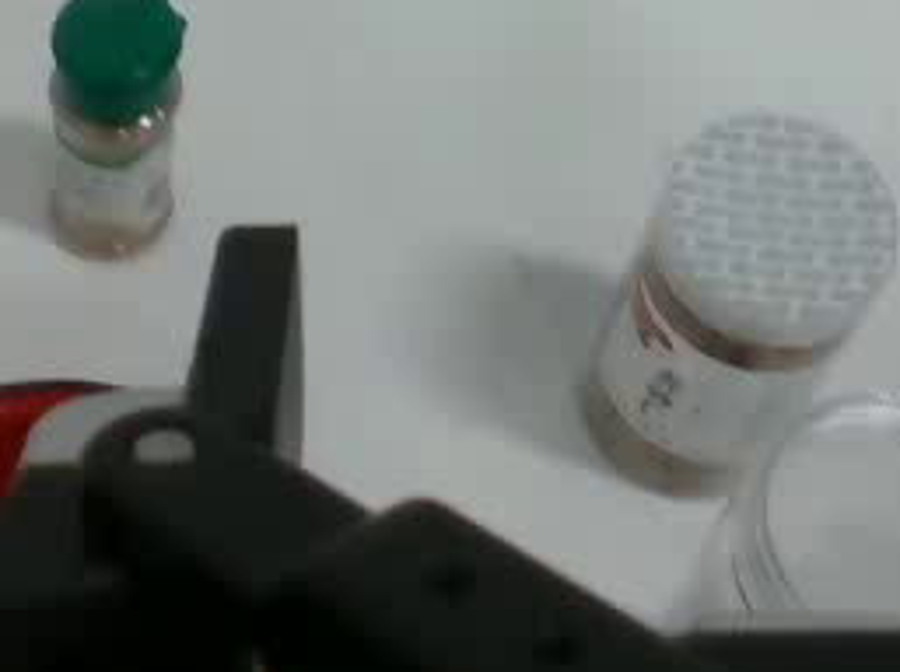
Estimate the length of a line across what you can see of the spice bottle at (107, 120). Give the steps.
True size ≈ 3.4 cm
Edge pixels: (56, 117), (174, 124)
Apparent size = √((174 − 56)² + (124 − 117)²) = 118 px
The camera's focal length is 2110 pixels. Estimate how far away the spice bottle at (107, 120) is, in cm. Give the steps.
Depth = focal length × true size / apparent size = 2110 × 3.4 / 118 = 60.8 cm
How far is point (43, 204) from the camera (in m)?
0.676
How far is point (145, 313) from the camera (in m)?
0.660
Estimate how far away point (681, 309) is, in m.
0.568
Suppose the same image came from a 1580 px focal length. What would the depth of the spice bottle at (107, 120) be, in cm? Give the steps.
Depth = focal length × true size / apparent size = 1580 × 3.4 / 118 = 45.5 cm
